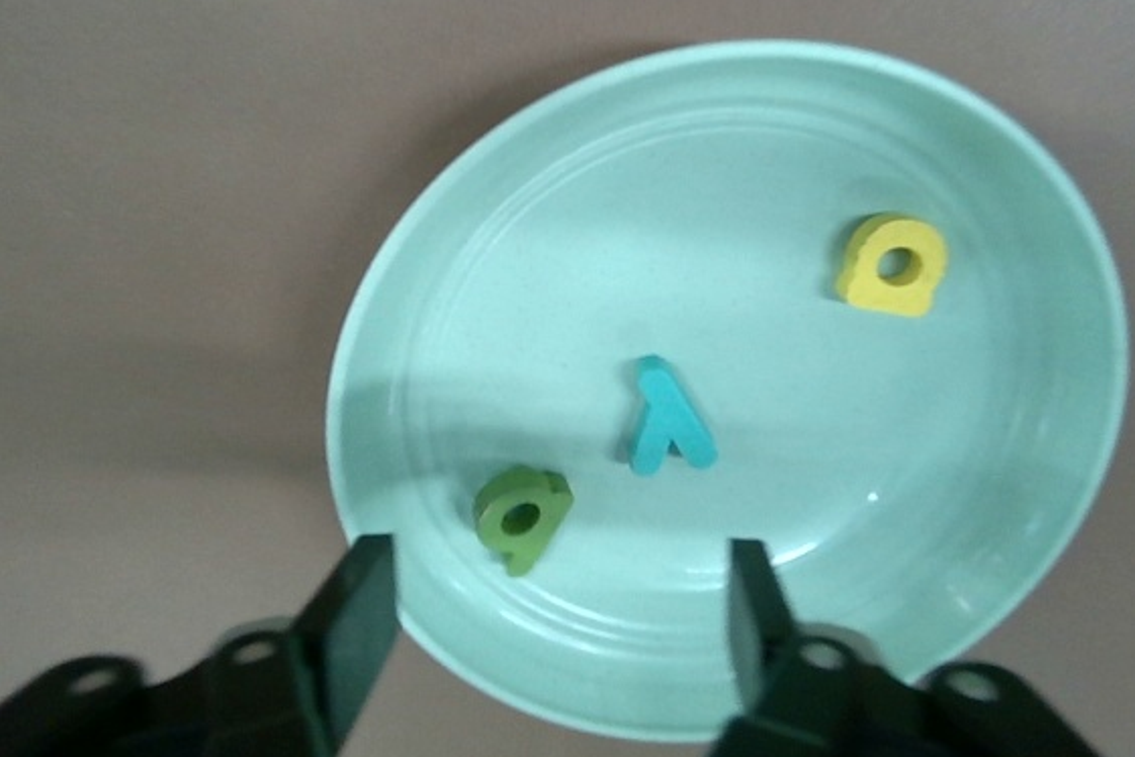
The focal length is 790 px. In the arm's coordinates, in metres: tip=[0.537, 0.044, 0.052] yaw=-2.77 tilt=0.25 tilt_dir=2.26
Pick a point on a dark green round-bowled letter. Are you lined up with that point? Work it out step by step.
Dark green round-bowled letter: pixel (522, 519)
Going straight down, the gripper lands at: (560, 440)
Error right in the image: about -0.011 m
Error up in the image: about -0.023 m
Image right, in the arm's axes = (cos(yaw), sin(yaw)) = (cos(-2.77), sin(-2.77)) = (-0.932, -0.363)
Image up, in the arm's axes = (-sin(yaw), cos(yaw)) = (0.363, -0.932)
Move = error right * image right + error up * image up = -0.011 * (-0.932, -0.363) + (-0.023) * (0.363, -0.932) = (0.002, 0.025) m
New position = tip + move = (0.537, 0.044) + (0.002, 0.025) = (0.539, 0.069) m
Distance to move = sqrt(0.002^2 + 0.025^2) = 0.025 m
Lined up (within 0.02 m)? 0.025 >= 0.02, so no
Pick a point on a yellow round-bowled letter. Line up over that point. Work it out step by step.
Yellow round-bowled letter: pixel (893, 266)
Going straight down, the gripper lands at: (560, 440)
Error right in the image: about 0.086 m
Error up in the image: about 0.048 m
Image right, in the arm's axes = (cos(yaw), sin(yaw)) = (cos(-2.77), sin(-2.77)) = (-0.932, -0.363)
Image up, in the arm's axes = (-sin(yaw), cos(yaw)) = (0.363, -0.932)
Move = error right * image right + error up * image up = 0.086 * (-0.932, -0.363) + 0.048 * (0.363, -0.932) = (-0.063, -0.076) m
New position = tip + move = (0.537, 0.044) + (-0.063, -0.076) = (0.474, -0.032) m
Distance to move = sqrt((-0.063)^2 + (-0.076)^2) = 0.099 m
Lined up before moving (within 0.02 m)? 0.099 >= 0.02, so no
